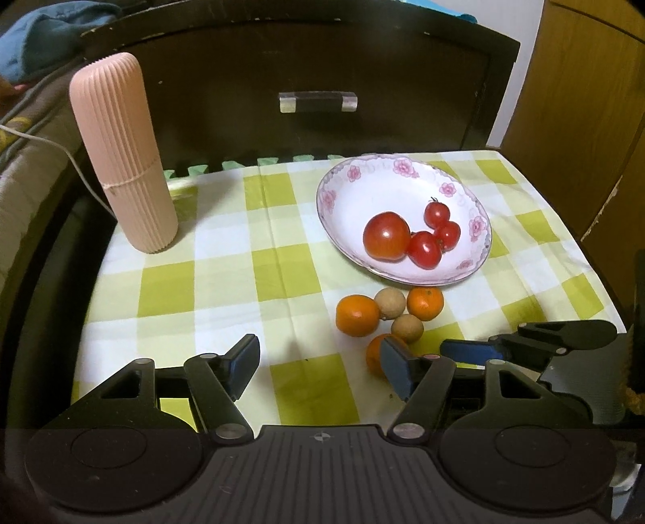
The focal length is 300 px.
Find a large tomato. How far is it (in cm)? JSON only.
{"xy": [386, 236], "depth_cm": 24.3}
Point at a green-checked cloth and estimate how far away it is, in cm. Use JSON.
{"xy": [226, 282], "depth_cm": 25.1}
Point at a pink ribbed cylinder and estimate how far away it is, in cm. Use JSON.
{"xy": [125, 161], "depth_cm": 17.7}
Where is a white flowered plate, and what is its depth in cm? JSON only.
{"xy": [375, 190], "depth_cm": 32.2}
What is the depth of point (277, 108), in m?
0.308
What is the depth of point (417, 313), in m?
0.234
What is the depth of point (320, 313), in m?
0.242
